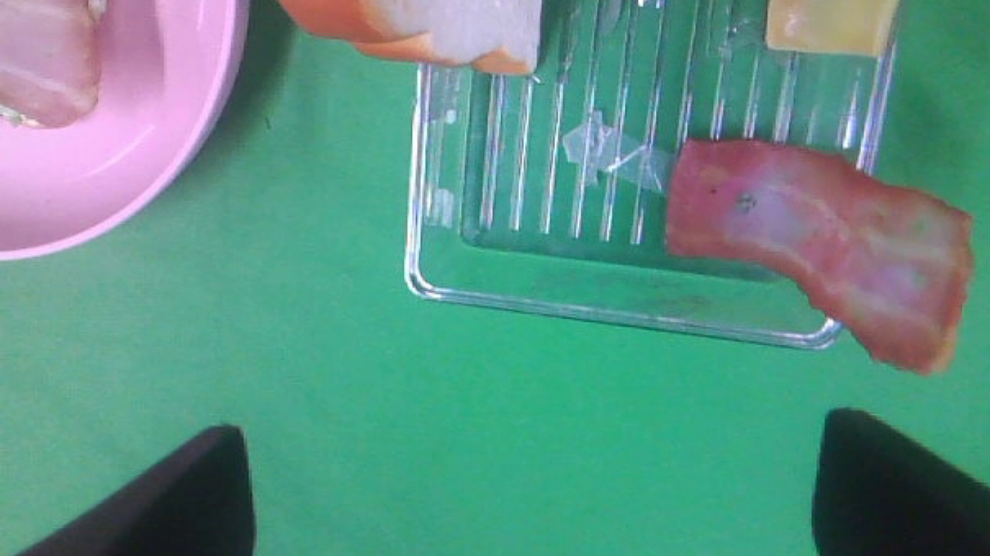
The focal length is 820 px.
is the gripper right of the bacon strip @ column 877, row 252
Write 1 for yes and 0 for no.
0
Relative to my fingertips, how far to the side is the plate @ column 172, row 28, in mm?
It's 121 mm left.
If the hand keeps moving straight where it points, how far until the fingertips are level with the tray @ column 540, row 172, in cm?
Still 18.5 cm.
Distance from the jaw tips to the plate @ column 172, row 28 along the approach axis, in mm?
It's 206 mm.
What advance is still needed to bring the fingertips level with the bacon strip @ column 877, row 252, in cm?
10.4 cm from the fingertips.
